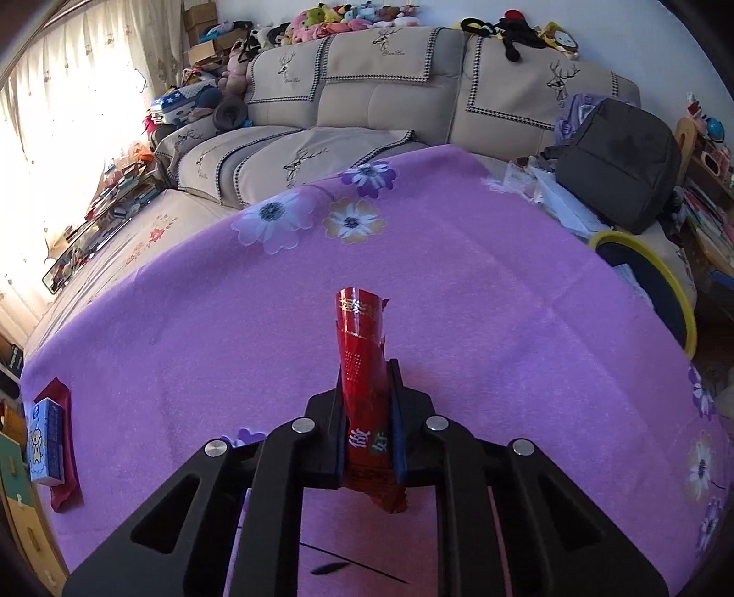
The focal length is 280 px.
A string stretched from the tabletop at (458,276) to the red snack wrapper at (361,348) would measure 123 mm.
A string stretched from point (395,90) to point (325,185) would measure 1119 mm.
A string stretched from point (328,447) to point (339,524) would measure 68 mm.
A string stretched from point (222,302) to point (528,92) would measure 1164 mm.
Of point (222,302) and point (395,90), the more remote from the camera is point (395,90).
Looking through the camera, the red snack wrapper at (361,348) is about 91 mm away.
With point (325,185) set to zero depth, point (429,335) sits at -67 mm.
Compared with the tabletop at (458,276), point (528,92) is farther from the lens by 501 mm.
